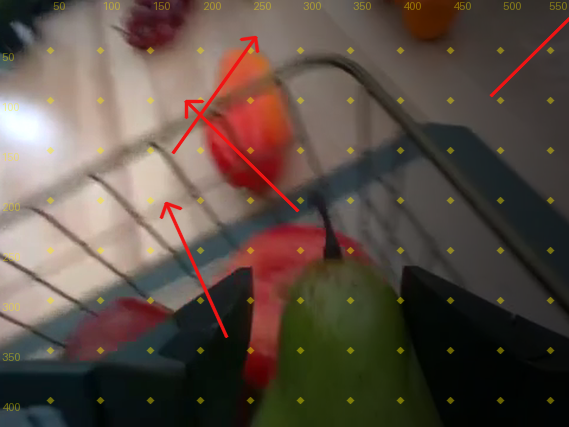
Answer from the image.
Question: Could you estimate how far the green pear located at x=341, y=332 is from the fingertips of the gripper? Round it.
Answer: 3 cm

